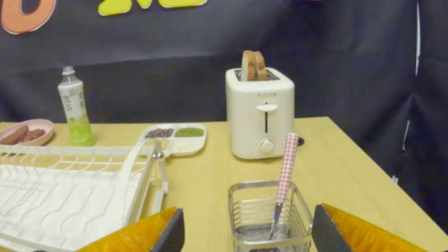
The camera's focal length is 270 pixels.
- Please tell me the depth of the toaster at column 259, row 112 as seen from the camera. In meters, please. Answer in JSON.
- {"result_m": 0.456}
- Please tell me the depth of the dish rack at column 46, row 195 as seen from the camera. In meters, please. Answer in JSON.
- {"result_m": 0.349}
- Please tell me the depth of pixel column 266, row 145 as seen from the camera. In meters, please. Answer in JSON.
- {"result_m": 0.476}
